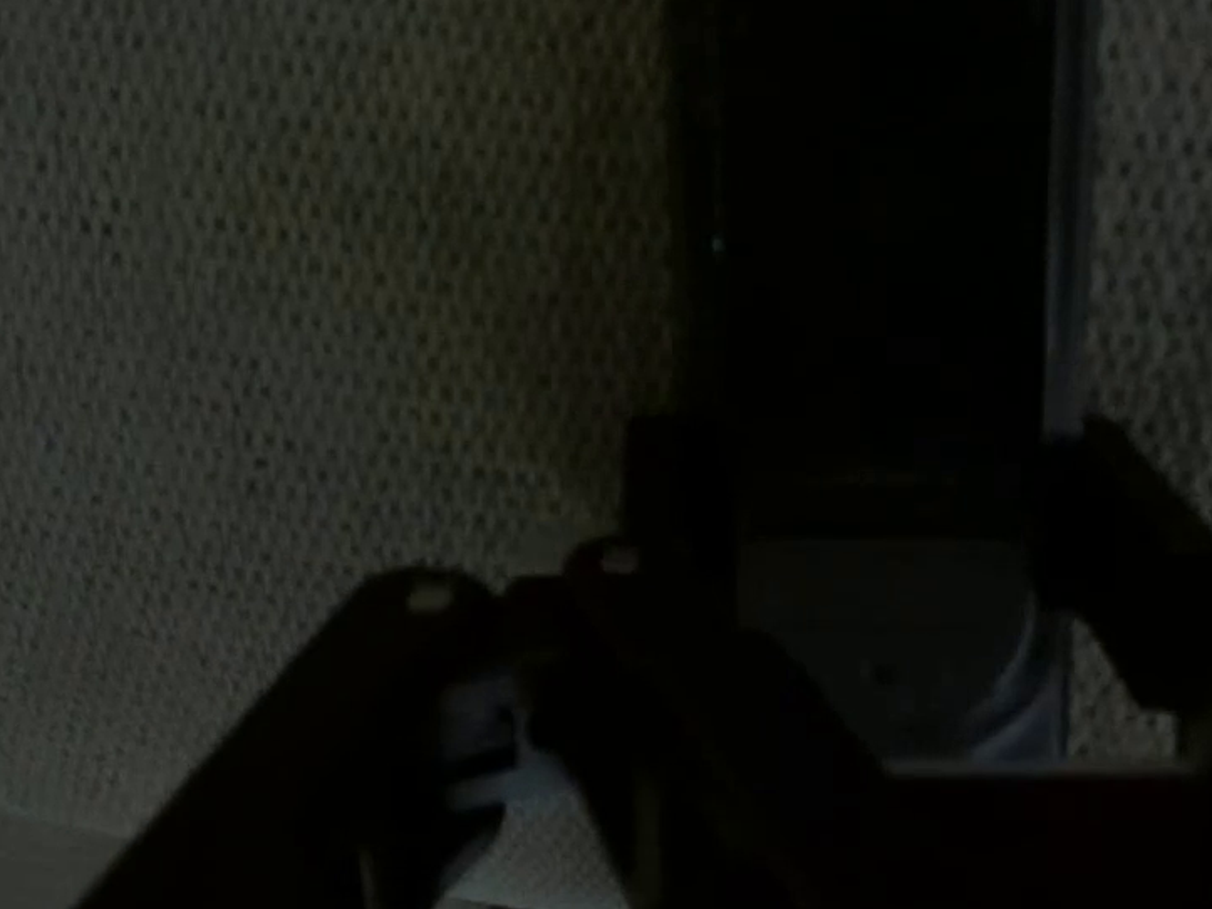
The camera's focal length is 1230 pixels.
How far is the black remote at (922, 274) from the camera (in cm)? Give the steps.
True size ≈ 5.0 cm
Edge pixels: (677, 264), (1086, 281)
Size in pixels = √((1086 − 677)² + (281 − 264)²) = 409 px
Distance from the camera = focal length × true size ÷ size in pixels = 1230 × 5.0 ÷ 409 = 15.0 cm
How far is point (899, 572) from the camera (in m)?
0.157
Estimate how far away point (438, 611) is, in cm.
11.3
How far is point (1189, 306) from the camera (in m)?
0.164
